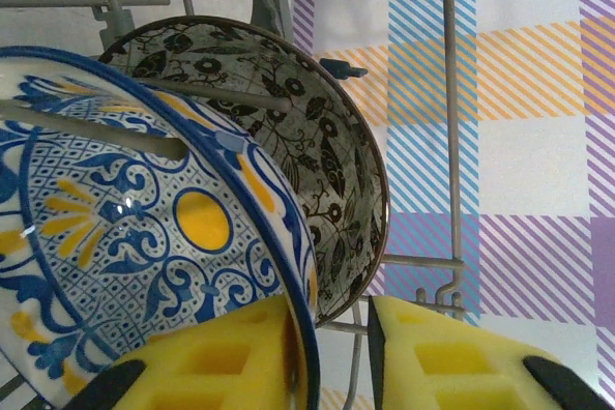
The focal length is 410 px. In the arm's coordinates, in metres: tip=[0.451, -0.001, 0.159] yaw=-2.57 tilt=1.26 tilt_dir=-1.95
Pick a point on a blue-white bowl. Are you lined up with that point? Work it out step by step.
Blue-white bowl: at (135, 234)
Spot straight below the gripper: (62, 291)
Error right in the picture ≈ 0.012 m
Error up in the picture ≈ 0.017 m
Picture right, in the arm's axes = (cos(yaw), sin(yaw)) = (cos(-2.57), sin(-2.57)) = (-0.841, -0.541)
Picture up, in the arm's axes = (-sin(yaw), cos(yaw)) = (0.541, -0.841)
Move = error right * picture right + error up * picture up = 0.012 * (-0.841, -0.541) + 0.017 * (0.541, -0.841) = (-0.001, -0.021) m
New position = tip + move = (0.451, -0.001) + (-0.001, -0.021) = (0.450, -0.022) m
Distance to move = sqrt((-0.001)^2 + (-0.021)^2) = 0.021 m
Lined up (within 0.02 m)? 0.021 >= 0.02, so no
